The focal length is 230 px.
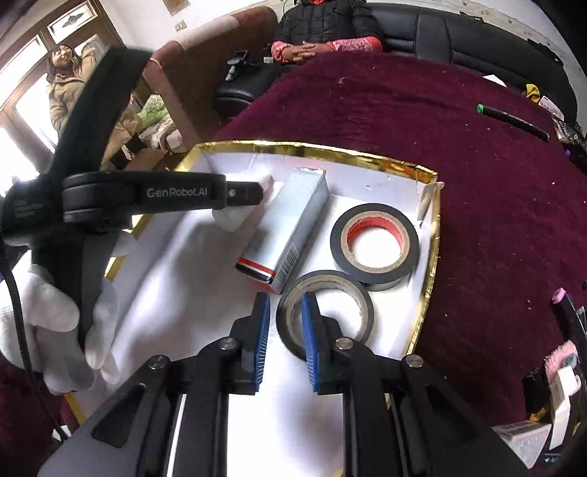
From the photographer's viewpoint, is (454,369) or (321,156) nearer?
(454,369)

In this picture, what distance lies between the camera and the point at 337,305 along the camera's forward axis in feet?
0.463

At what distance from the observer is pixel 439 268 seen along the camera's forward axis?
13.9 centimetres

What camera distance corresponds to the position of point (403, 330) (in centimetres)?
11.2

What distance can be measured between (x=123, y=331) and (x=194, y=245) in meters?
0.118

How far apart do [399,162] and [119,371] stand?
0.300 meters

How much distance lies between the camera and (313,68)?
1.152ft

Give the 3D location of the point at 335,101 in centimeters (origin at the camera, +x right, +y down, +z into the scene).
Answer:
(5.9, -18.5, 27.0)

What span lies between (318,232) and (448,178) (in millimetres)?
134

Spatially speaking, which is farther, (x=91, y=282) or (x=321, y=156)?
(x=321, y=156)

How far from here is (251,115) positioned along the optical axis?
300 millimetres

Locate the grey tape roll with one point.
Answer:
[324,314]

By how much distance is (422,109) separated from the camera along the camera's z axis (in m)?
0.228

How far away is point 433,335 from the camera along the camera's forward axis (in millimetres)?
119

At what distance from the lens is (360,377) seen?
62 millimetres

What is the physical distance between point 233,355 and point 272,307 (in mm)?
78

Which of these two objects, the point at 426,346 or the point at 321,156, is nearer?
the point at 426,346

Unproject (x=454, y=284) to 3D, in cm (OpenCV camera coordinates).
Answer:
(11.2, 3.1, 13.0)
